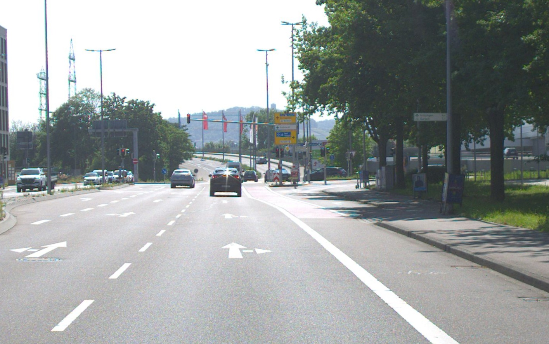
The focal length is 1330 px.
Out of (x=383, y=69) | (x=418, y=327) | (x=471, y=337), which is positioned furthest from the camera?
(x=383, y=69)

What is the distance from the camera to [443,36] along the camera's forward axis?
47.3m

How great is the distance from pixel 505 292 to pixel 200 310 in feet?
14.6

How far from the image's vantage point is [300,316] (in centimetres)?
1410

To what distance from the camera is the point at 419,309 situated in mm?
14785

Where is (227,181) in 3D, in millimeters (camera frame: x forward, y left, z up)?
(76795, 2732, -562)

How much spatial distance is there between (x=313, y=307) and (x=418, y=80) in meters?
41.5

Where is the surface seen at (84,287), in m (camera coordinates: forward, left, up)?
(17.01, 2.44, -1.48)

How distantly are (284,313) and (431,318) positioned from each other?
5.22 ft

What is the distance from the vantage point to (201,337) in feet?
39.9

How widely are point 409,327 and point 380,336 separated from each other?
2.72 feet

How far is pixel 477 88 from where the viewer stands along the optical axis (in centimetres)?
4555

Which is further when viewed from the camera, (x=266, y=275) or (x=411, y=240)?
(x=411, y=240)

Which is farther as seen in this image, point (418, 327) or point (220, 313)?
point (220, 313)

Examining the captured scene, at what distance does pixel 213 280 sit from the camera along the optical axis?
62.3 feet

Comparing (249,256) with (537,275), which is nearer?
(537,275)

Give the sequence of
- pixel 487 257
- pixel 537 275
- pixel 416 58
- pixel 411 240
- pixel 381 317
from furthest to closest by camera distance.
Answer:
pixel 416 58 > pixel 411 240 > pixel 487 257 > pixel 537 275 > pixel 381 317

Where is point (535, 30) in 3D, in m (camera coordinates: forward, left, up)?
(40.62, -7.94, 4.28)

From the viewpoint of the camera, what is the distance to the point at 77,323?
13.2 meters

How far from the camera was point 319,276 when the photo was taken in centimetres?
1914

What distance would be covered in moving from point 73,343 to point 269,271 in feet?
27.6

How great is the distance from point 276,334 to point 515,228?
715 inches

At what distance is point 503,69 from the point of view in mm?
40862
